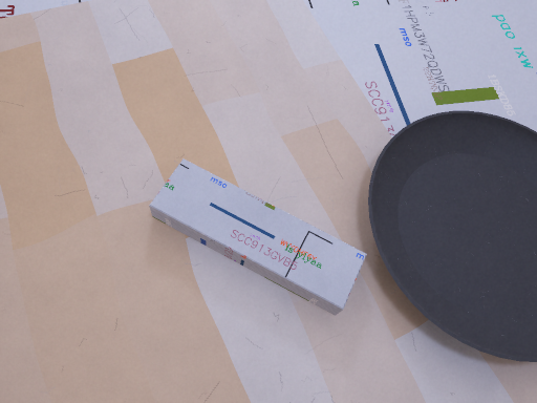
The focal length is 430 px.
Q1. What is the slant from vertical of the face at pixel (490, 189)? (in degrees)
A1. 90°

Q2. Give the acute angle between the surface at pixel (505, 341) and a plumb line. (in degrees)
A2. 58°

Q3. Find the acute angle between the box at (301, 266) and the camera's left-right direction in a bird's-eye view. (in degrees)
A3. 27°

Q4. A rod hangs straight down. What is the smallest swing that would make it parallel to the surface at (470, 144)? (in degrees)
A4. 64°

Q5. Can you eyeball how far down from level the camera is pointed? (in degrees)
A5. 64°

